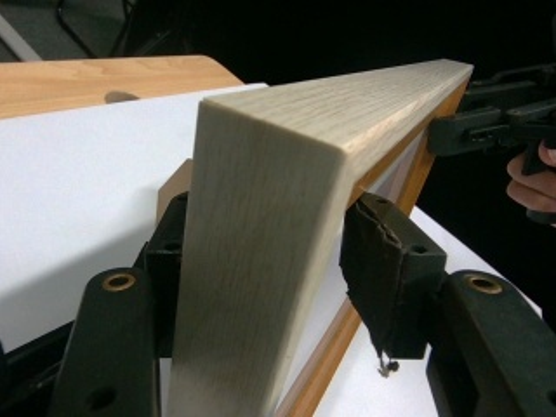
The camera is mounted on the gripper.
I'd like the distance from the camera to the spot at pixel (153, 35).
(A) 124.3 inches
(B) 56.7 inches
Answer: (B) 56.7 inches
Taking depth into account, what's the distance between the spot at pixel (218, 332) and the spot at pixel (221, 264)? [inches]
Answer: 0.6 inches
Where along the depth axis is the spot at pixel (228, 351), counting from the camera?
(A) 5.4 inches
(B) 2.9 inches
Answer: (B) 2.9 inches
